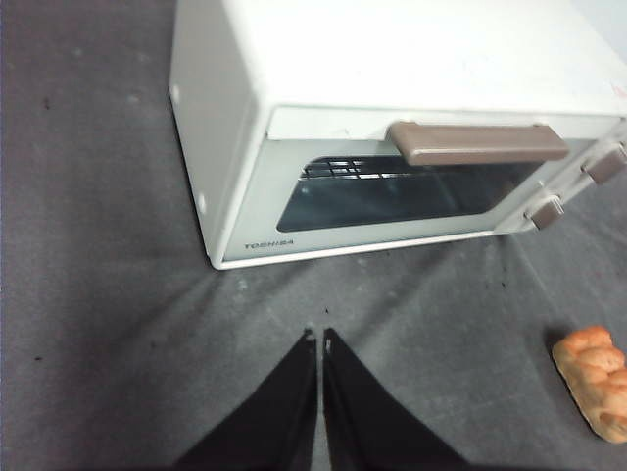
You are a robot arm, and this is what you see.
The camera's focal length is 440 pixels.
[request] Estimate the true distance between the point at [365, 16] and the point at [176, 371].
[reply] 27.8 centimeters
[request] Estimate the true distance between the point at [502, 182] and the point at [524, 265].
[reply] 15.4 centimeters
[request] Estimate the true distance between the point at [353, 139] and the point at [236, 97].
[reply] 7.0 centimeters
